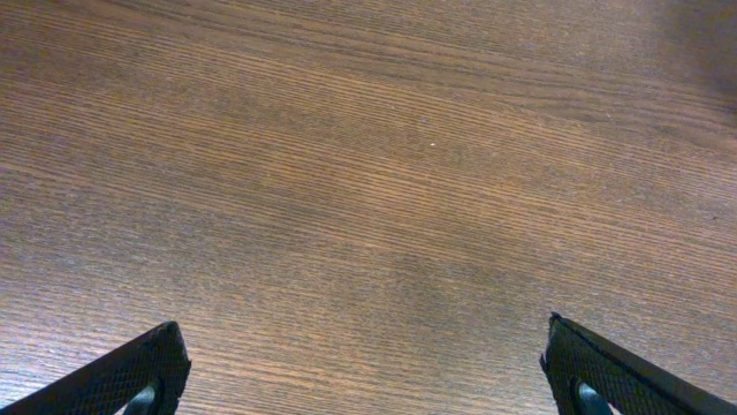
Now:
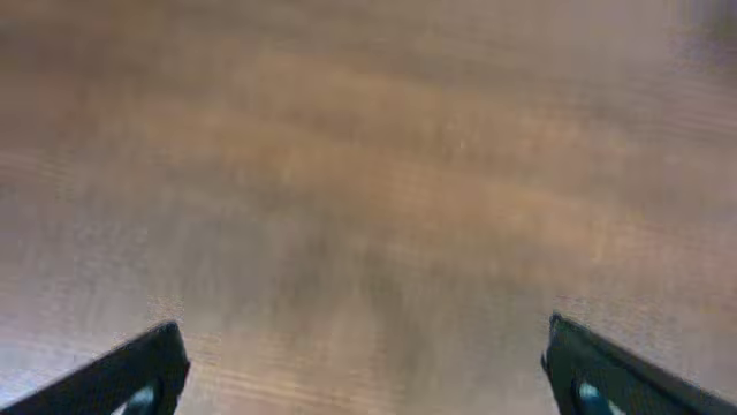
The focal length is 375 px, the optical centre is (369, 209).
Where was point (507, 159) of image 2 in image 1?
[474, 158]
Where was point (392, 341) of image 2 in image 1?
[368, 327]
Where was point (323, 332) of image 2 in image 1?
[306, 320]
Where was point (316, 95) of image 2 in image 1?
[295, 97]
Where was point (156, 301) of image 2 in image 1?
[150, 296]
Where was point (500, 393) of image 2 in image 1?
[464, 370]
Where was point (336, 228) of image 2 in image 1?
[317, 225]
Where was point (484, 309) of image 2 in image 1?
[451, 296]
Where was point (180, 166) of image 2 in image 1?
[167, 168]
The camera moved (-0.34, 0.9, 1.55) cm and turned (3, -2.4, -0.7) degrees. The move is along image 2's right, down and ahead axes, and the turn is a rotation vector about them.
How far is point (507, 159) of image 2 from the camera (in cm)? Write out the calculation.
In image 1: (474, 158)
Lens distortion: small
Corrected for the turn = (474, 158) rotated by (-3, 2.4, 0.7) degrees = (491, 179)
Parallax in y = 179 − 159 = 20 px
Pixels from centre = 179 − 209 = -30 px
Depth = (focal length × move down − pixels from centre × move ahead) ÷ parallax = (375 × 0.9 − (-30) × 1.55) ÷ 20 = (337.5 − (-46.5)) ÷ 20 = 384 ÷ 20 = 19.2 cm
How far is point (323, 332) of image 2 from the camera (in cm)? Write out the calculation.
In image 1: (306, 320)
Lens distortion: small
Corrected for the turn = (306, 320) rotated by (-3, 2.4, 0.7) degrees = (320, 340)
Parallax in y = 340 − 332 = 8 px, too small to triangulate
Depth by eye ≈ 16.3 cm
